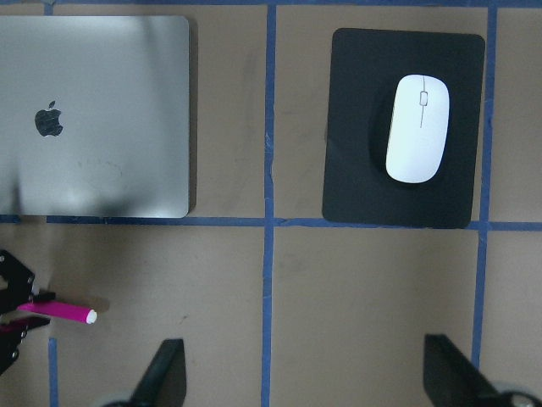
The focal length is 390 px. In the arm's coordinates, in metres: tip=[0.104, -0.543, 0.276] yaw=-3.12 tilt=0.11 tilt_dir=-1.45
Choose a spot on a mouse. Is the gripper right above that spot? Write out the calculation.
Mouse: at (418, 127)
Spot straight below the gripper: (287, 254)
Offset right in the image ≈ 0.138 m
Offset up in the image ≈ 0.131 m
Image right, in the arm's axes = (cos(yaw), sin(yaw)) = (cos(-3.12), sin(-3.12)) = (-1.000, -0.022)
Image up, in the arm's axes = (-sin(yaw), cos(yaw)) = (0.022, -1.000)
Move = offset right · image right + offset up · image up = 0.138 · (-1.000, -0.022) + 0.131 · (0.022, -1.000) = (-0.135, -0.134) m
New position = tip + move = (0.104, -0.543) + (-0.135, -0.134) = (-0.031, -0.677) m
Distance to move = √((-0.135)² + (-0.134)²) = 0.190 m
Lined up (within 0.02 m)? 0.190 ≥ 0.02, so no
